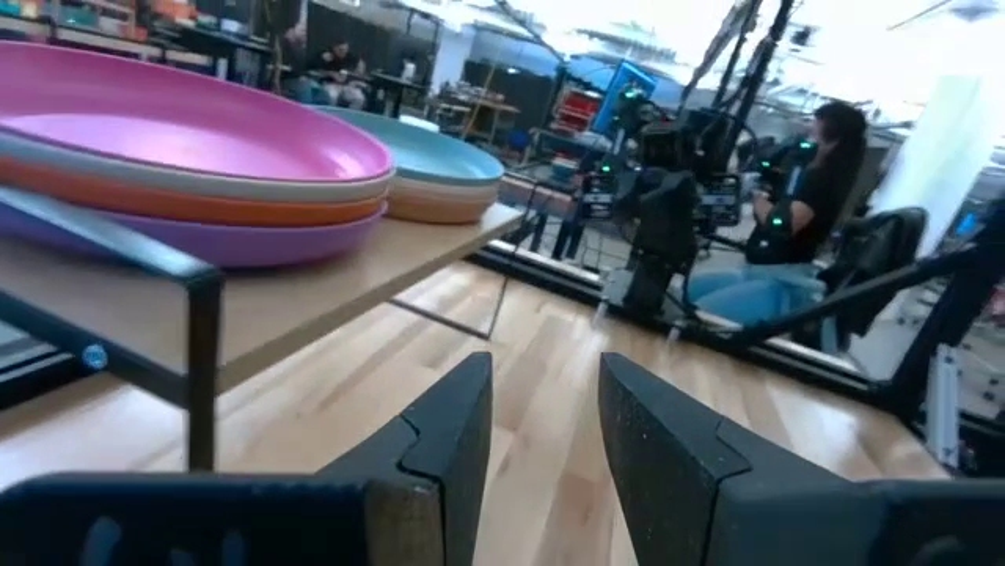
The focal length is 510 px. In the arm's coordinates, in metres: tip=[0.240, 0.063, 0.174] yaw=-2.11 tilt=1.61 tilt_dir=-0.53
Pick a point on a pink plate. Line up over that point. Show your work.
Pink plate: pixel (113, 107)
Going straight down, the gripper lands: below the picture
Error right in the picture: about -0.233 m
Error up in the picture: about 0.190 m
Picture right, in the arm's axes = (cos(yaw), sin(yaw)) = (cos(-2.11), sin(-2.11)) = (-0.513, -0.858)
Picture up, in the arm's axes = (-sin(yaw), cos(yaw)) = (0.858, -0.513)
Move = error right * picture right + error up * picture up = -0.233 * (-0.513, -0.858) + 0.190 * (0.858, -0.513) = (0.283, 0.102) m
Goal = tip + move = (0.240, 0.063) + (0.283, 0.102) = (0.523, 0.165) m
Distance to move = sqrt(0.283^2 + 0.102^2) = 0.301 m
Lined up to begin with (within 0.02 m)? 0.301 >= 0.02, so no
